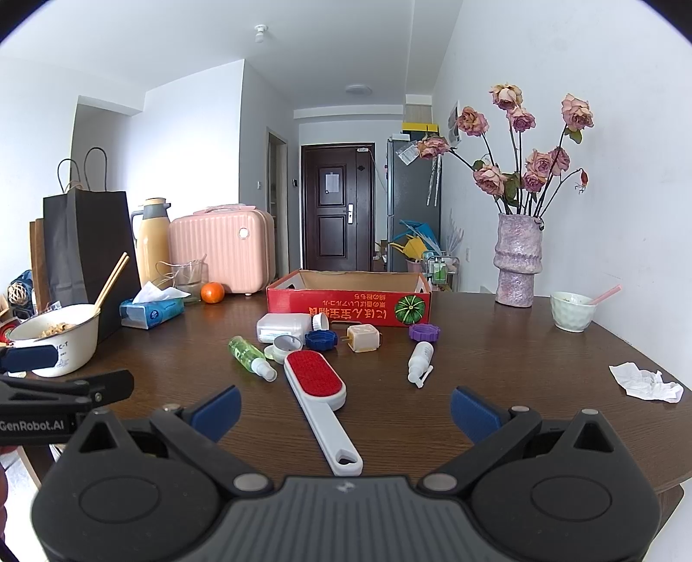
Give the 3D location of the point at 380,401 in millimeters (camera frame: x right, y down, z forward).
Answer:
(40, 107, 375)

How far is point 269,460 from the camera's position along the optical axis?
275 mm

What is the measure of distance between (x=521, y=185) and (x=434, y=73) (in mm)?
2976

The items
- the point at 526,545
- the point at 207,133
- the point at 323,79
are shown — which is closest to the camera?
the point at 526,545

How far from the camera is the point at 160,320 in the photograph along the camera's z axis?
2.085 ft

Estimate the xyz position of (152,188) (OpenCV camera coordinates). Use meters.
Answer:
(-2.161, -1.374, 2.901)

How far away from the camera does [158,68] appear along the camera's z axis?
2.169 m

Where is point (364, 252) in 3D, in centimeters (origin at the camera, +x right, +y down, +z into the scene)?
(27.3, -95.6, 507.9)

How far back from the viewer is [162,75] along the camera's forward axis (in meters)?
2.357

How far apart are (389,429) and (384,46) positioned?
332.1cm

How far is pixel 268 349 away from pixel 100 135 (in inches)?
175.83

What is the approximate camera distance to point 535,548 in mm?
34

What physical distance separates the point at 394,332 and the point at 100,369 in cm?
53.8

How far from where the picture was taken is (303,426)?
32.7cm

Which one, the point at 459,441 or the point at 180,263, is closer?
the point at 459,441

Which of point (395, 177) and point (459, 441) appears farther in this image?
point (395, 177)

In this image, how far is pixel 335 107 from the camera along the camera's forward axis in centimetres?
416.7

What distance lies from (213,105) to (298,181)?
2.228 m

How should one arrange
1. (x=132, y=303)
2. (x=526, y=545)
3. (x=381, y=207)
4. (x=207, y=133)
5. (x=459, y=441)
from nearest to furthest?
(x=526, y=545)
(x=459, y=441)
(x=132, y=303)
(x=207, y=133)
(x=381, y=207)

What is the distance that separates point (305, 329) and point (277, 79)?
385.0cm

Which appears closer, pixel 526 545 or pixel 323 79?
pixel 526 545

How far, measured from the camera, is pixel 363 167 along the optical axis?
467.7 cm

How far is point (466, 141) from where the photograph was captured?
6.383ft
